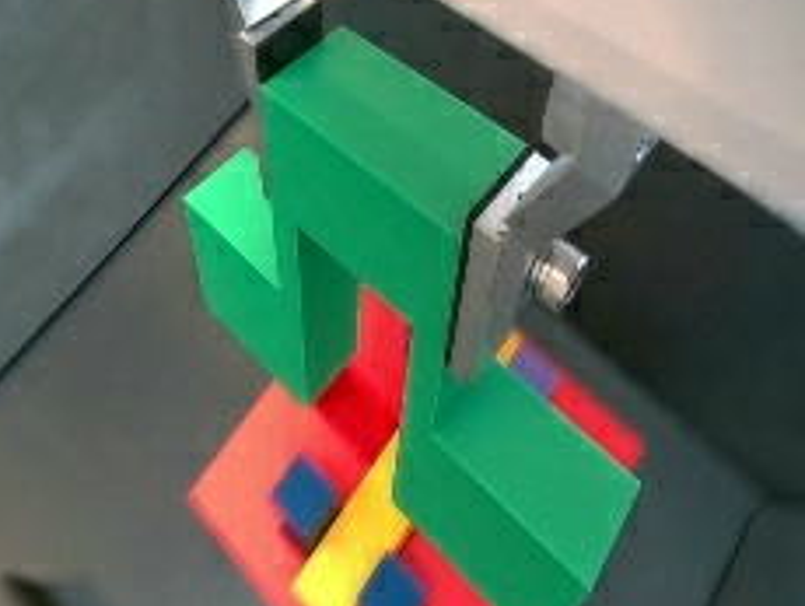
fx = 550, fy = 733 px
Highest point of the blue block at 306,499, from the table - 0.108 m
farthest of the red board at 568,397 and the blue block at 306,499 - The red board
